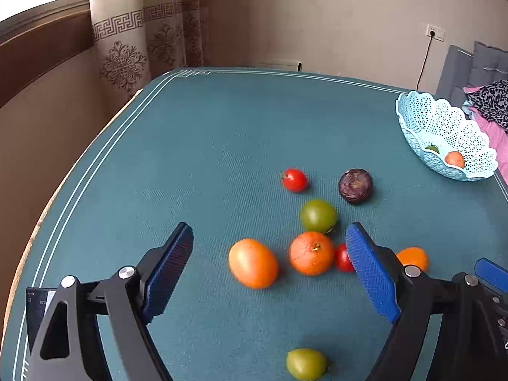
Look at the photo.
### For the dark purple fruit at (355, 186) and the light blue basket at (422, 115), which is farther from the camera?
As for the dark purple fruit at (355, 186) and the light blue basket at (422, 115), the farther away is the light blue basket.

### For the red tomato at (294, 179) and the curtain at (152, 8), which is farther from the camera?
As for the red tomato at (294, 179) and the curtain at (152, 8), the farther away is the curtain.

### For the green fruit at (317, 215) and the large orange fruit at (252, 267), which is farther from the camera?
As for the green fruit at (317, 215) and the large orange fruit at (252, 267), the farther away is the green fruit.

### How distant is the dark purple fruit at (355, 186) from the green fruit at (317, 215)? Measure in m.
The distance of the green fruit at (317, 215) from the dark purple fruit at (355, 186) is about 0.069 m.

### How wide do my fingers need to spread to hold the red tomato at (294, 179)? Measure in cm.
The real-world width of the red tomato at (294, 179) is close to 2.9 cm.

